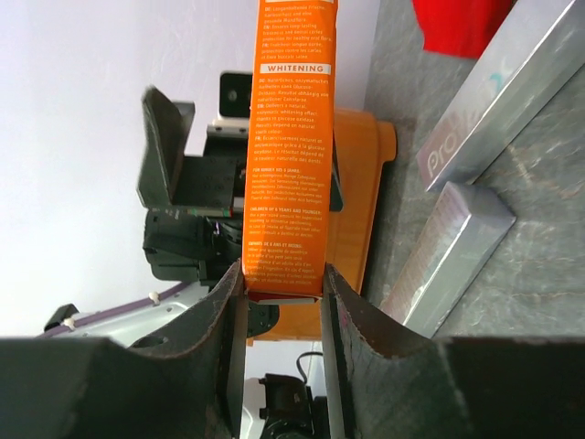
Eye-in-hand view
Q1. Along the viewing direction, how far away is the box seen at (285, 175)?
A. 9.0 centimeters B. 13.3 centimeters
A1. B. 13.3 centimeters

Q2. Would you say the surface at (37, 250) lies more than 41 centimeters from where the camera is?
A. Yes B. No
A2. A. Yes

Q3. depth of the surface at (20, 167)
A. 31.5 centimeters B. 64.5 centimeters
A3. B. 64.5 centimeters

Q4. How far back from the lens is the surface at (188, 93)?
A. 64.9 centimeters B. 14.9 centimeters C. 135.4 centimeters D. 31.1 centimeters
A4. A. 64.9 centimeters

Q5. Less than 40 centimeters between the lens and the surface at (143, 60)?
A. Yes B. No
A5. B. No

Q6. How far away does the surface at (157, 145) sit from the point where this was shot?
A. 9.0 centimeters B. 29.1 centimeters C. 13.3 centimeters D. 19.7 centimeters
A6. D. 19.7 centimeters

